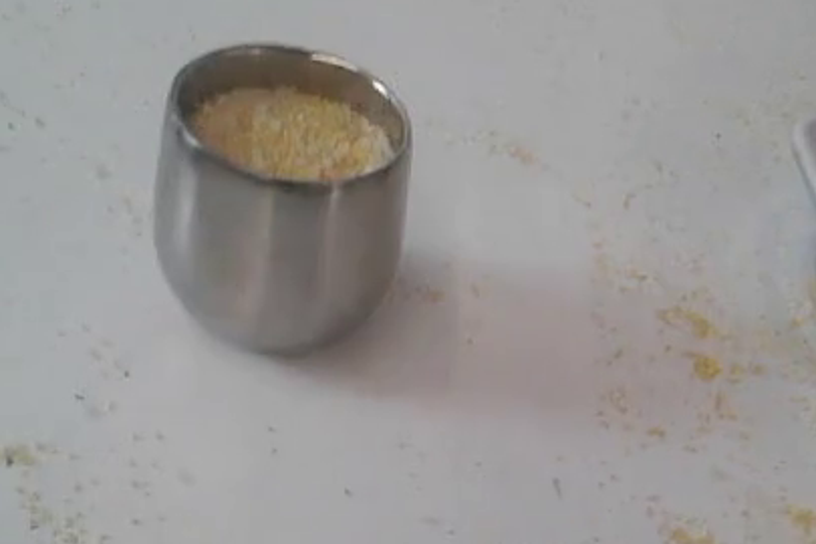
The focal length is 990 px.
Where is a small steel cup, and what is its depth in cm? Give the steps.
Pixel: (279, 266)
Endpoints: (260, 351), (300, 49)
Size in pixels = sqrt((300 - 260)^2 + (351 - 49)^2) = 305 px
Physical size: about 9.2 cm
Depth = focal length * physical size / size in pixels = 990 * 9.2 / 305 = 29.9 cm
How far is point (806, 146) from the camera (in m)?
0.50
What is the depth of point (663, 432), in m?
0.34
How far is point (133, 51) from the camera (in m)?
0.41
